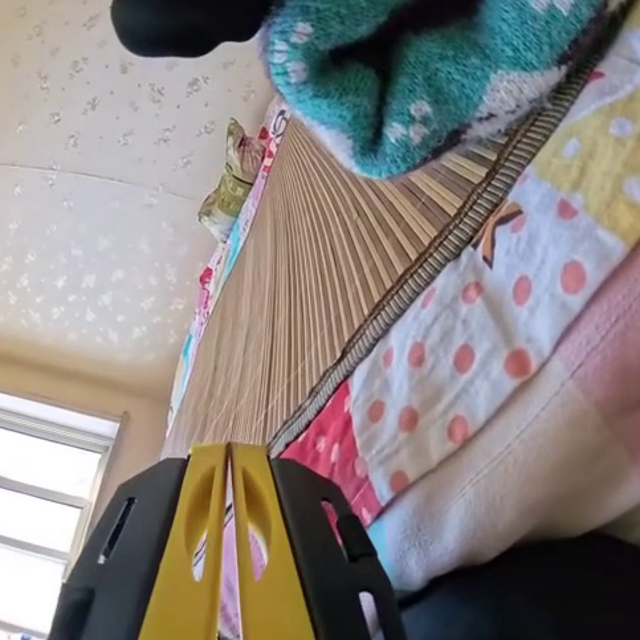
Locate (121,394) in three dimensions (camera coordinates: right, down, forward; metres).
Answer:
(-1.600, 0.529, 2.696)

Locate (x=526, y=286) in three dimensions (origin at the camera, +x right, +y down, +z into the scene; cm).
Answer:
(9.5, -2.1, 16.8)

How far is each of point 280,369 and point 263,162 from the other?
1468mm

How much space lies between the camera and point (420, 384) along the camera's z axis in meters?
0.212

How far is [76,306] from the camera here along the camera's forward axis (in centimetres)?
231.8

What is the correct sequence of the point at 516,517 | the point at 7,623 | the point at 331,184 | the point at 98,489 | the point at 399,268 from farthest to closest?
1. the point at 98,489
2. the point at 7,623
3. the point at 331,184
4. the point at 399,268
5. the point at 516,517

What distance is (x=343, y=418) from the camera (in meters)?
0.267

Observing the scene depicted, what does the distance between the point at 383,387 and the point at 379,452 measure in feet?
0.140

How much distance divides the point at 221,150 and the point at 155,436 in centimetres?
202.4

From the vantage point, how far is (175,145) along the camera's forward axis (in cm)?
191.0

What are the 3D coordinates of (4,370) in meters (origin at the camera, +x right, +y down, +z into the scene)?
(-2.487, 0.208, 2.291)

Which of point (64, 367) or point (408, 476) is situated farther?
point (64, 367)

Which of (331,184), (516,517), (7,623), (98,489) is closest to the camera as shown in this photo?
(516,517)

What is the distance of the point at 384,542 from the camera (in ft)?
0.652

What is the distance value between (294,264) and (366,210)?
205 millimetres

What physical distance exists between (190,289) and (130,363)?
2.807ft

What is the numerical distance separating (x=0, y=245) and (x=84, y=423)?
1495 millimetres

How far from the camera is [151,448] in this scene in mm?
2440

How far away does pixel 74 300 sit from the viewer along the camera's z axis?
228.1cm

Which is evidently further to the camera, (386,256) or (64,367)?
(64,367)

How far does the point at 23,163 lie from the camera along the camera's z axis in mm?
1739

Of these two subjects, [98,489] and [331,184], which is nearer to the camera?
[331,184]

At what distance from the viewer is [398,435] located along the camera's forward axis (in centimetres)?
21.2
